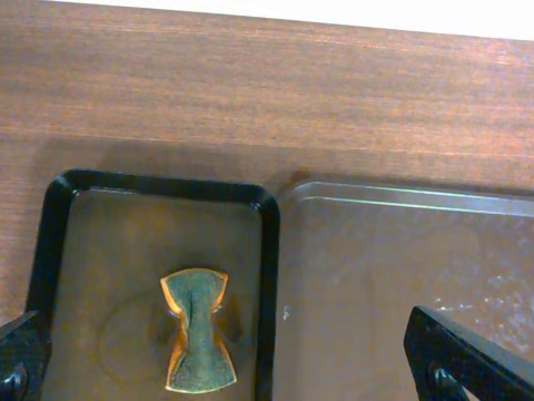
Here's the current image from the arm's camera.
The gripper tips — how far from the sponge at <196, 328> (centimetres)? Roughly is fine. Answer in JSON.
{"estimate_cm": 20}

